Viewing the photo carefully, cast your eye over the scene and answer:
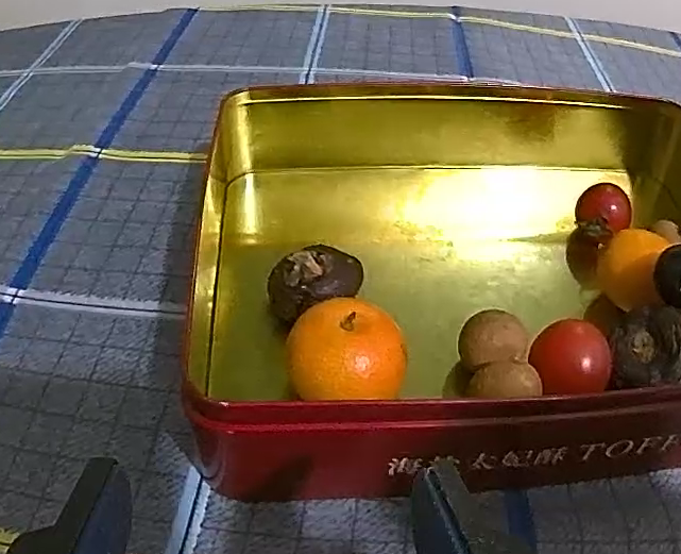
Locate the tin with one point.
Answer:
[497,454]

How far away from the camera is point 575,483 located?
0.203m

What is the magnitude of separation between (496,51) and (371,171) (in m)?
0.191

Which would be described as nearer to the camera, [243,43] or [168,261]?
[168,261]

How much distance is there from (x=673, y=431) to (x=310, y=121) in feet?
0.681

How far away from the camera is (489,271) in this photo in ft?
0.915

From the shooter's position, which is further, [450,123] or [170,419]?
[450,123]

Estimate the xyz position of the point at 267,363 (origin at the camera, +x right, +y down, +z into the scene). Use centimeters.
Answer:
(-2.7, 3.2, 24.0)

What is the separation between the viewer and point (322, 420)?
0.171 m

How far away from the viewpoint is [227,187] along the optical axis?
0.308 m

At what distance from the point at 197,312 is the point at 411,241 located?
0.407 feet

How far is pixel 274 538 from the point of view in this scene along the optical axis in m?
0.190

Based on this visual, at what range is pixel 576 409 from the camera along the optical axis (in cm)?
17.5

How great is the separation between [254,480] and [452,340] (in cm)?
9.9

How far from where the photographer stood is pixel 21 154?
1.124 ft

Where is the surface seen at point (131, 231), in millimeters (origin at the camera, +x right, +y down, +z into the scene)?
(-97, -22, 294)

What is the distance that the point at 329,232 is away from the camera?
11.59 inches

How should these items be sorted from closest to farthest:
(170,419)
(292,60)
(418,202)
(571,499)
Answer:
(571,499)
(170,419)
(418,202)
(292,60)
